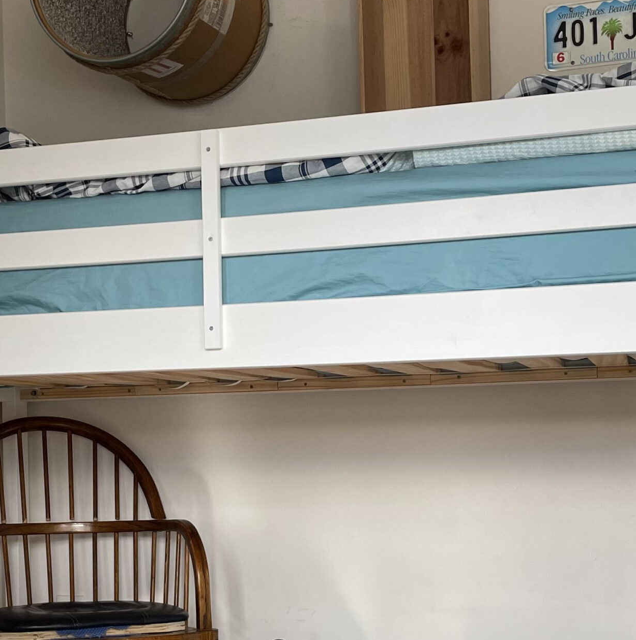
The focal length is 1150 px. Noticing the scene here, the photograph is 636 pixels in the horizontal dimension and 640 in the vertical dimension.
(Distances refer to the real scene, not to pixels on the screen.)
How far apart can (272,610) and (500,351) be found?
1278 mm

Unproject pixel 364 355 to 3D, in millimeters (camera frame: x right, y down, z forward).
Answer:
(74, 57, 1819)

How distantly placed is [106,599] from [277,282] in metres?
1.34

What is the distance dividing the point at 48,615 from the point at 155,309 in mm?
879

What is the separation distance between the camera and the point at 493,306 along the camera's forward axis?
69.6 inches

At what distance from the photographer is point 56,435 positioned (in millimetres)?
2960

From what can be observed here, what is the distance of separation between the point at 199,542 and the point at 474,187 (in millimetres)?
1266

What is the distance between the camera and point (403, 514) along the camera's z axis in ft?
8.87

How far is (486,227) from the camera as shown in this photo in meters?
1.77

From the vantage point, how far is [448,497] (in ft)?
8.78

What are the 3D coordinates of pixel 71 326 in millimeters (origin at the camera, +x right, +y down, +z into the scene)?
(-421, 13, 1975)

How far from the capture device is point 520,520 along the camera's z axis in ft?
8.60

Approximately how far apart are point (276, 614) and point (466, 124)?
144cm

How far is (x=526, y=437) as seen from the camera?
2638mm

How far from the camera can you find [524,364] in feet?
7.89

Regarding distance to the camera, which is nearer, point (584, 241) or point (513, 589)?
point (584, 241)

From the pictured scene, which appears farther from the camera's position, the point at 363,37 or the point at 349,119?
the point at 363,37

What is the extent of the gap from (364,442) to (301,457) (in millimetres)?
166

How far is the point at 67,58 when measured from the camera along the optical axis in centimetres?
313

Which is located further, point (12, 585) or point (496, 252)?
point (12, 585)

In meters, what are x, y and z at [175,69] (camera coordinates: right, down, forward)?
(-0.33, -0.58, 2.75)
